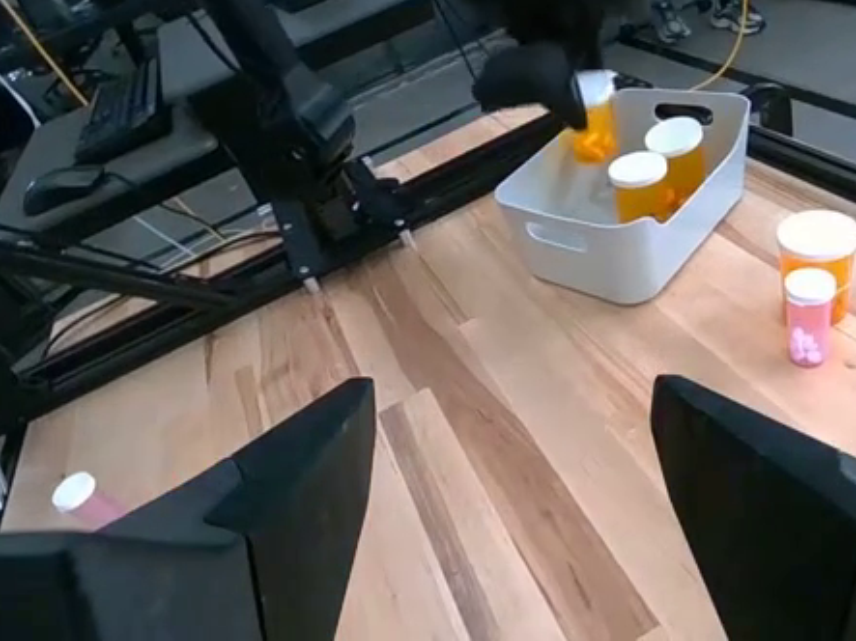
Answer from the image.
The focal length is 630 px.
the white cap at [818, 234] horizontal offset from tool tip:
21.0 cm to the right
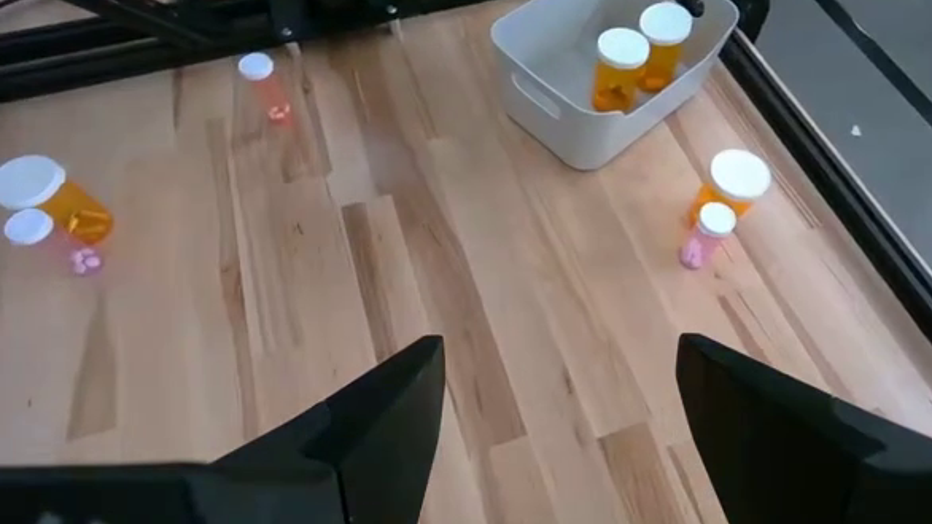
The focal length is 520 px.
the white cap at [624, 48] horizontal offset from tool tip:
7.9 cm to the right
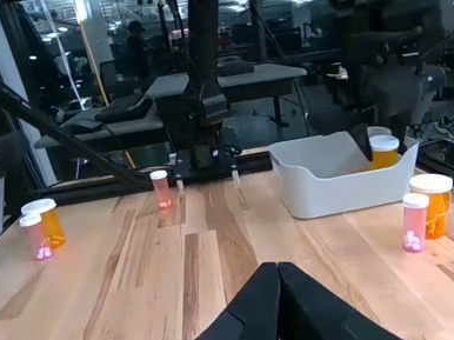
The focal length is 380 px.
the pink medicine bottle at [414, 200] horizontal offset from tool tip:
17.1 cm to the right
